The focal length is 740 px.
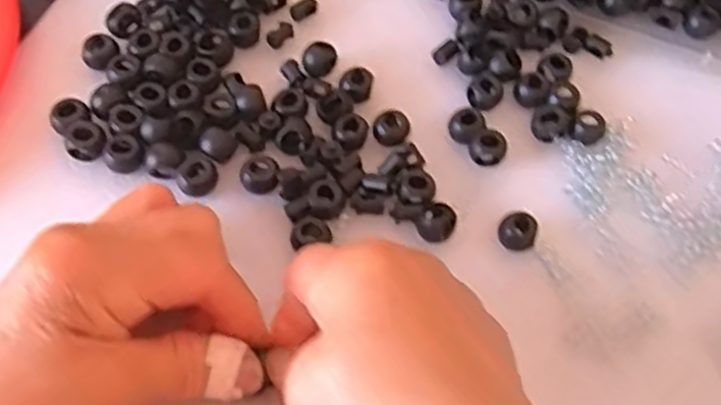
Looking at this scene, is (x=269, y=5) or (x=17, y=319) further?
(x=269, y=5)

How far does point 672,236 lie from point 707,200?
2.7cm

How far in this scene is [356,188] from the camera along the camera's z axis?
0.329m

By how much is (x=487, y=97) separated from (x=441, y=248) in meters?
0.084

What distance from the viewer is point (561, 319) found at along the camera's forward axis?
0.308 m

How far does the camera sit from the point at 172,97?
13.39 inches

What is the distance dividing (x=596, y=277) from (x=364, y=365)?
0.155m

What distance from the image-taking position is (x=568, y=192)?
13.30 inches

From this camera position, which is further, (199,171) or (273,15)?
(273,15)

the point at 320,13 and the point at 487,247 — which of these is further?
the point at 320,13

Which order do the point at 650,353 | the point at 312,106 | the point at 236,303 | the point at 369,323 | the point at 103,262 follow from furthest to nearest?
the point at 312,106 > the point at 650,353 > the point at 236,303 > the point at 103,262 > the point at 369,323

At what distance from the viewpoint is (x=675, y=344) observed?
1.001 feet

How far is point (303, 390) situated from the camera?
21.0 centimetres

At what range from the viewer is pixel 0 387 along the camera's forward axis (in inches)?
8.71

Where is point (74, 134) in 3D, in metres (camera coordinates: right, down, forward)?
(-0.126, -0.030, 0.326)

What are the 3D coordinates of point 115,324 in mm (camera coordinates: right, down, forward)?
(-80, 40, 241)

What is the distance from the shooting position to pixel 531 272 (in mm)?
317

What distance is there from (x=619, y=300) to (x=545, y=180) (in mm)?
64

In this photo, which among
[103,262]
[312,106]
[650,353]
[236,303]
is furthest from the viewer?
[312,106]

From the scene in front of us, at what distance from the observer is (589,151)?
1.144ft

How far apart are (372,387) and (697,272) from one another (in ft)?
0.622

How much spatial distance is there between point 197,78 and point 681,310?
239mm

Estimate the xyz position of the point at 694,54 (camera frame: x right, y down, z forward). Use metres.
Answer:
(0.170, -0.076, 0.378)
